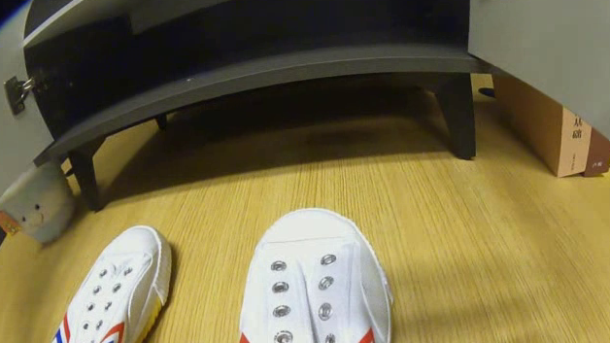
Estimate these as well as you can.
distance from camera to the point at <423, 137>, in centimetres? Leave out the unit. 35.6
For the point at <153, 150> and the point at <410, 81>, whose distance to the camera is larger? point at <153, 150>
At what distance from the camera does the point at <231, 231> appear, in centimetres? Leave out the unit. 26.9
